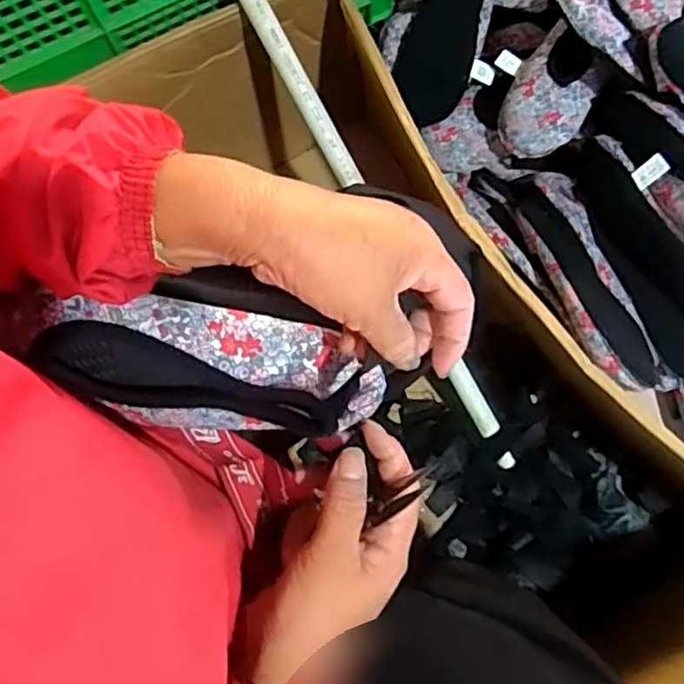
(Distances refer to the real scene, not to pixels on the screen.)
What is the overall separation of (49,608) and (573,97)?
70.9 centimetres

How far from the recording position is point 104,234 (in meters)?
0.309

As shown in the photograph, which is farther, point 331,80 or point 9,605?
point 331,80

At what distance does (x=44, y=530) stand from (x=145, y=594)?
0.048 metres

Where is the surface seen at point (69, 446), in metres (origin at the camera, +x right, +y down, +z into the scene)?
(-0.116, 0.044, 0.293)

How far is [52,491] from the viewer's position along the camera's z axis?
272 millimetres

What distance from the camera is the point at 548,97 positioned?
721 mm

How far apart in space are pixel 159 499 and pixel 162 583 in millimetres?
46

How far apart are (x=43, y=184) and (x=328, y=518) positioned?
21.6 cm

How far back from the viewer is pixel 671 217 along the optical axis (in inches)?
26.71

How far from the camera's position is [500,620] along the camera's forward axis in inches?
20.24

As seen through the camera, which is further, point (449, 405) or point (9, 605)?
point (449, 405)

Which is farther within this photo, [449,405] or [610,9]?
[449,405]

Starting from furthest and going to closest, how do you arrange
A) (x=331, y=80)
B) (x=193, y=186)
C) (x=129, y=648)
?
(x=331, y=80) > (x=193, y=186) > (x=129, y=648)

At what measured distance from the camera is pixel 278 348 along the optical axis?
0.386 meters

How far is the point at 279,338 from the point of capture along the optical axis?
15.16 inches

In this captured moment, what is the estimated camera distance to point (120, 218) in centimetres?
30.9

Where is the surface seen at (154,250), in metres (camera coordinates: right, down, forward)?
(-0.091, -0.045, 0.327)

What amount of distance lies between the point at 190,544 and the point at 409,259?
172 mm

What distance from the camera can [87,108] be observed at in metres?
0.322

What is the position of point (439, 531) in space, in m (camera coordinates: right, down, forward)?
(0.116, 0.223, 0.817)

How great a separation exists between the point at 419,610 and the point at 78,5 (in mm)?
612

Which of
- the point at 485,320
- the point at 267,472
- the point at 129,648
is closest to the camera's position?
the point at 129,648
